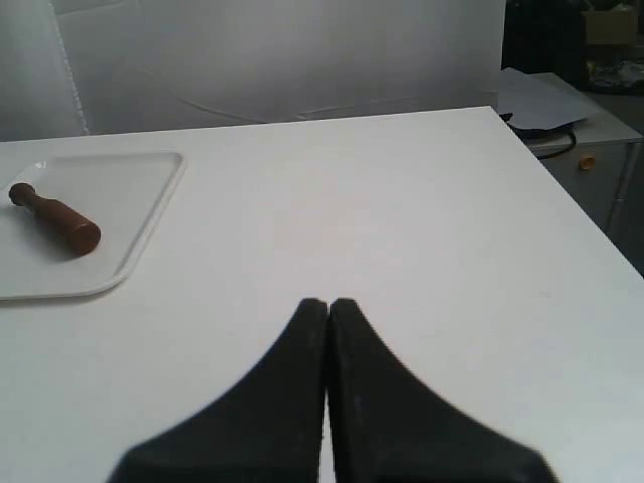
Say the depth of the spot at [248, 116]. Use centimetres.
Looks like 79.7 cm.
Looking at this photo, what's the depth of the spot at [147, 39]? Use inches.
I'd estimate 29.3 in.
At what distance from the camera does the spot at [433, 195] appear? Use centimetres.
I'd estimate 50.7 cm.
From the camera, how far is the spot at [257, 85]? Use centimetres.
The camera is 77.1 cm from the spot at [257, 85].
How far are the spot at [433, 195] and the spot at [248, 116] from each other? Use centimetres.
My estimate is 39.8 cm.
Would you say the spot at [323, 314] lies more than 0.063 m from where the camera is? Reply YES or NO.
YES
